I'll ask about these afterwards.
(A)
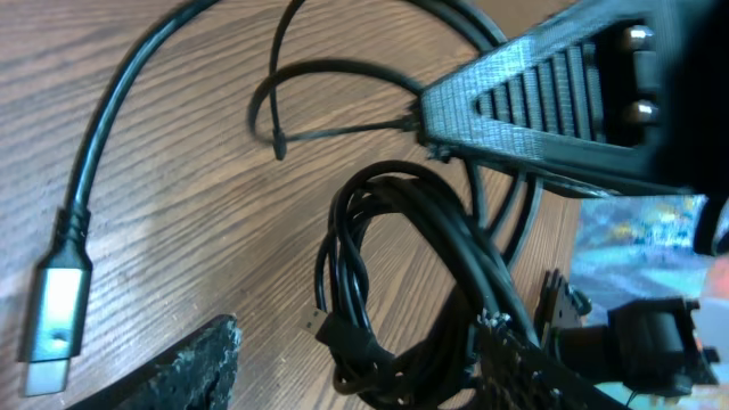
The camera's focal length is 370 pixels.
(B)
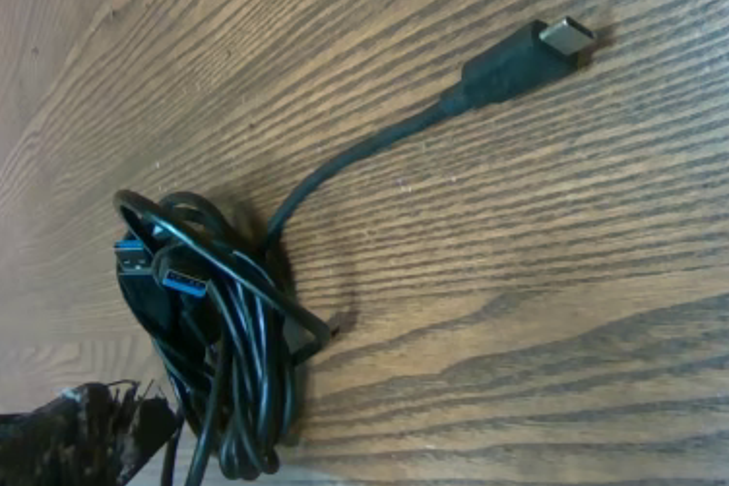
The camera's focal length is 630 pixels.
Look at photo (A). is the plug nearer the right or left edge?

left

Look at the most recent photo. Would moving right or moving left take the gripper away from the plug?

left

